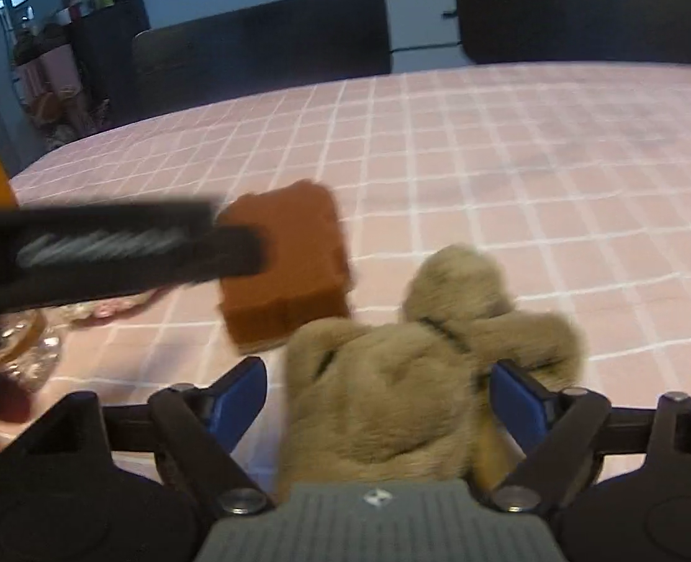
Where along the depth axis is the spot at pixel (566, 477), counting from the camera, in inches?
2.3 in.

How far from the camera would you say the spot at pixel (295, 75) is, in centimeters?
It's about 61.6 cm away.

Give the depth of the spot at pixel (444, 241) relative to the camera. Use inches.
Close to 10.9 in.

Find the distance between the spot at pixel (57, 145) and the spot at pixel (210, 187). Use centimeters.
approx 257.9 cm

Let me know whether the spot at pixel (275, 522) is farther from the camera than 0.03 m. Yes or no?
yes

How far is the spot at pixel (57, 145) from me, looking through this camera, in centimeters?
228.9 cm from the camera.

